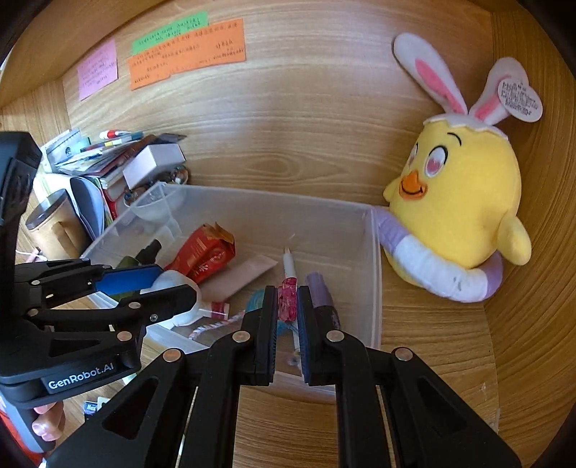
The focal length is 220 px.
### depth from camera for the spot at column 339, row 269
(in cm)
23.4 cm

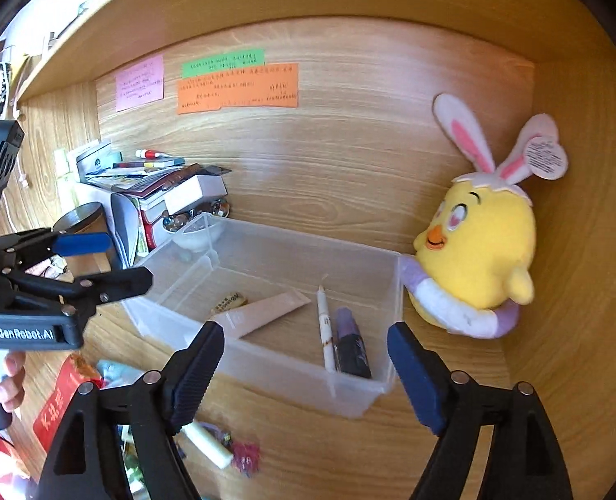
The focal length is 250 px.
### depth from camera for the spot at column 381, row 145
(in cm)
30.3 cm

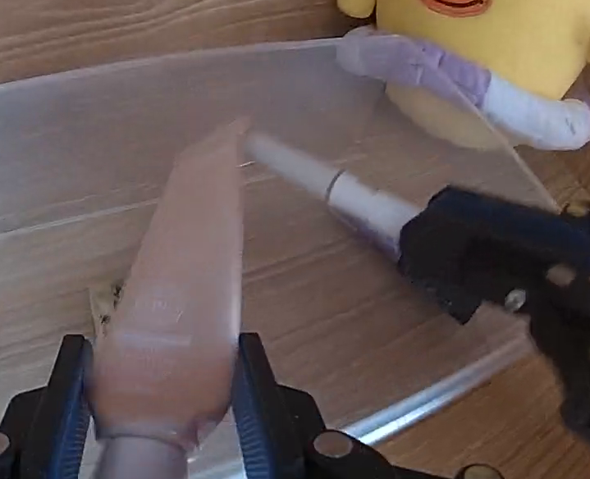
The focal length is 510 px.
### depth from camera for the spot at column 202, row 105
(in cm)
21.9 cm

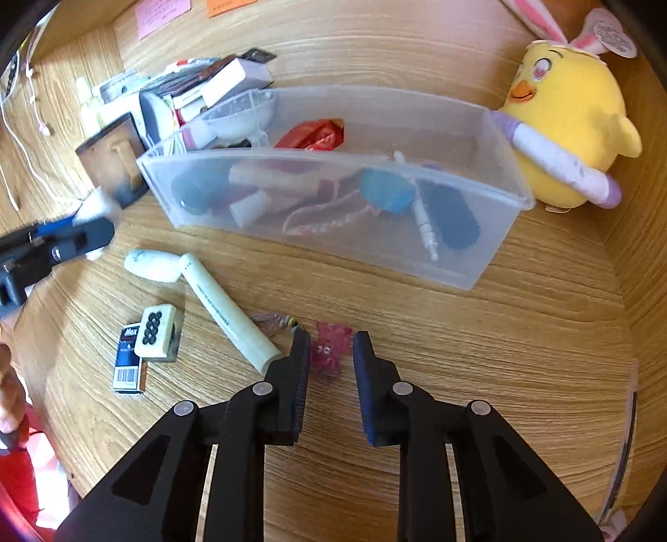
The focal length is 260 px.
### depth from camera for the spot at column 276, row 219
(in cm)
16.0 cm

